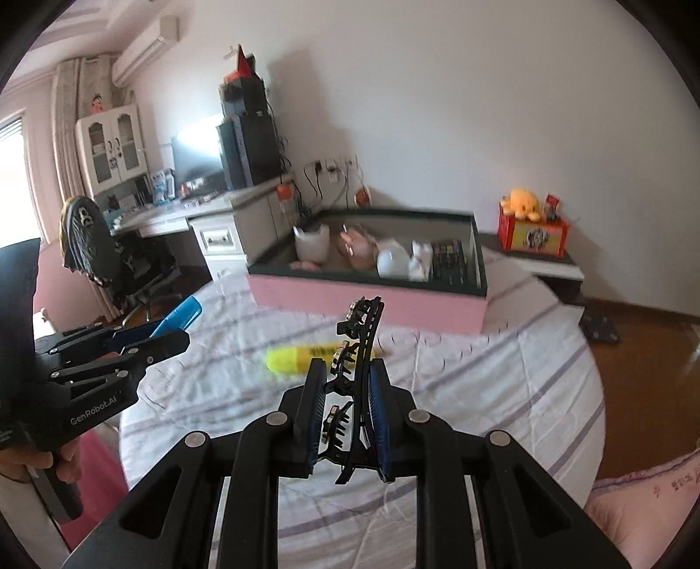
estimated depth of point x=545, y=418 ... 15.8 cm
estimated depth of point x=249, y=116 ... 99.6 cm
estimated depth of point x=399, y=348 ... 25.7 cm
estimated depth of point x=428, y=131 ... 104.7 cm
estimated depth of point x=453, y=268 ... 31.0 cm
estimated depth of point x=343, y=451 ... 8.7 cm
